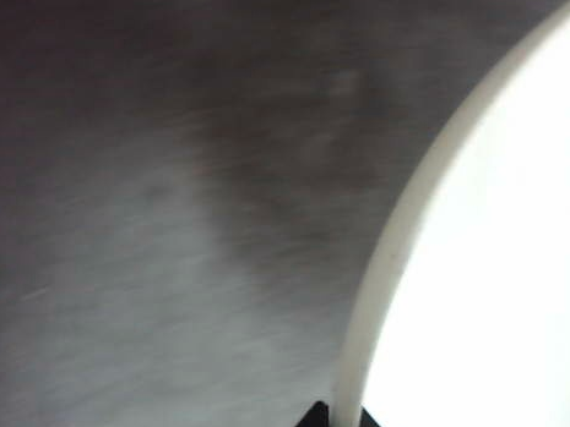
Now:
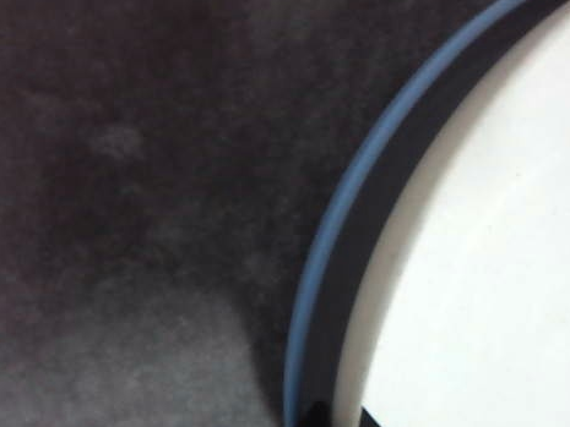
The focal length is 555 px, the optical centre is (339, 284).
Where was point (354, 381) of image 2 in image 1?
moved
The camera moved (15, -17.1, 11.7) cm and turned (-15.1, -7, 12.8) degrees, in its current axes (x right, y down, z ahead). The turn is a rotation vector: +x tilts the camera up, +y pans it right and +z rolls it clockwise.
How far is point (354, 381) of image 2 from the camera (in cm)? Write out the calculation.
Same point in image 1: it moved, so can't triangulate
Depth by eye: about 9.6 cm
